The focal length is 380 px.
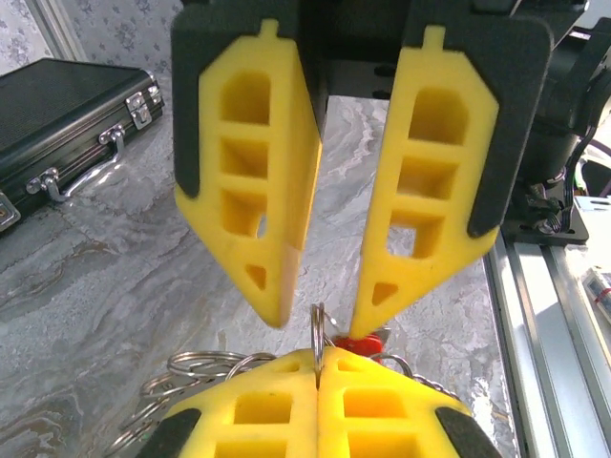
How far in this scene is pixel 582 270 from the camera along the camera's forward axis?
0.306m

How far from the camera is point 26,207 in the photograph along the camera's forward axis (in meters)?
0.366

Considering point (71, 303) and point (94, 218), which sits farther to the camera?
point (94, 218)

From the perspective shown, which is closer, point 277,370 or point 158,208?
point 277,370

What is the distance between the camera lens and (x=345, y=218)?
0.361 meters

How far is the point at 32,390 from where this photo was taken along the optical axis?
253 mm

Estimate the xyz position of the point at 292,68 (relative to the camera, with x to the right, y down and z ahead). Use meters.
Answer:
(-0.003, -0.031, 0.072)

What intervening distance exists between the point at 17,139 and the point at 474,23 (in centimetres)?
43.7

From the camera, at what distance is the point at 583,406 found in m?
0.231

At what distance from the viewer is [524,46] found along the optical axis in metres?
0.066

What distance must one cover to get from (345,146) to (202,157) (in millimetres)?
388

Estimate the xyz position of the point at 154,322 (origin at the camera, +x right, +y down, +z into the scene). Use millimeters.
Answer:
(-120, 72, 288)

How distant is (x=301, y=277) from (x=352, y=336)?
229mm

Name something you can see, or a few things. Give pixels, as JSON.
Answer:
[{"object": "thin silvery metal keyring", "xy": [318, 331]}]

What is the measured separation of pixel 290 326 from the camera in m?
0.280

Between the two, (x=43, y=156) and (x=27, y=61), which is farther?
(x=27, y=61)

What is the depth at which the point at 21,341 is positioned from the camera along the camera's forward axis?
0.922 feet

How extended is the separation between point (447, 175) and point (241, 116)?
0.151 ft
